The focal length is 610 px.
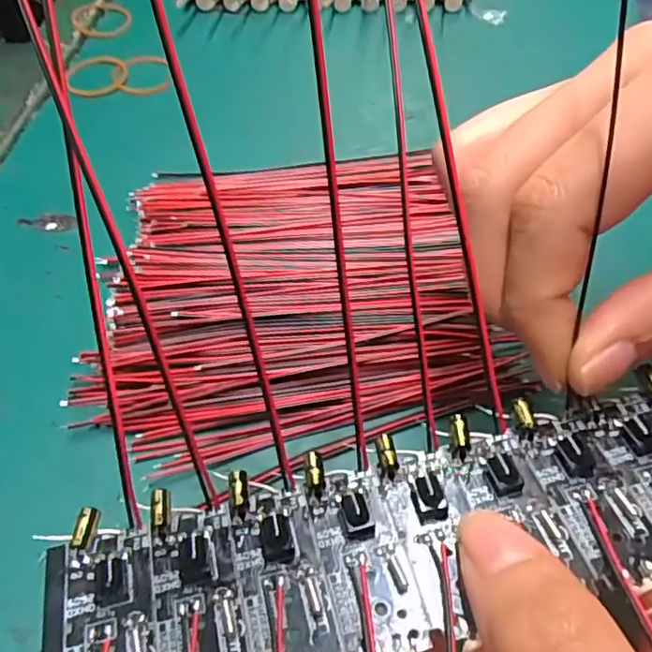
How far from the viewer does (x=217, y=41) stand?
0.347 metres

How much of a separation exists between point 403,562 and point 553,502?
0.108 feet

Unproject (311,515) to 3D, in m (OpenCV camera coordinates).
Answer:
(-0.003, 0.038, 0.123)

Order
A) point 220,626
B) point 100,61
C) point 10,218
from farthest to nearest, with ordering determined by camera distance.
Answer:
point 100,61 > point 10,218 > point 220,626

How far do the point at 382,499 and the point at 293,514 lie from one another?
0.060ft

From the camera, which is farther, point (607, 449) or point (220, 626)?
point (607, 449)

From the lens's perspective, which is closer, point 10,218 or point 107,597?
point 107,597

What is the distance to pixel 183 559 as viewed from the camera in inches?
4.64

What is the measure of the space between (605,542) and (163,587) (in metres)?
0.084

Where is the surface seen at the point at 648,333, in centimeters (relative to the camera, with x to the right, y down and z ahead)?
(6.7, 0.2, 12.7)

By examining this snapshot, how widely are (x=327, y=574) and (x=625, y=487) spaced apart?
6.2cm

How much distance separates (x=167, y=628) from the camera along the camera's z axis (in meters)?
0.109

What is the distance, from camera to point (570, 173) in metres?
0.120

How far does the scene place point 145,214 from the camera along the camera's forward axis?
243 millimetres

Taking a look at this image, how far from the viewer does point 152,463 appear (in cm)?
19.5

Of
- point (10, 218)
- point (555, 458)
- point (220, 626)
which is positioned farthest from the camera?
point (10, 218)

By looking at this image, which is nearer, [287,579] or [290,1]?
[287,579]

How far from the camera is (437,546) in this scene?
0.118m

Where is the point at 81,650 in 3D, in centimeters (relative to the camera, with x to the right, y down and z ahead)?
(-4.3, 5.7, 10.7)

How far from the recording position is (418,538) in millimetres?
120

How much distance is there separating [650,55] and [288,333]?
0.432 ft

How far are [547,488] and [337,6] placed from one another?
0.316 metres

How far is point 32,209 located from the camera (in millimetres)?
261
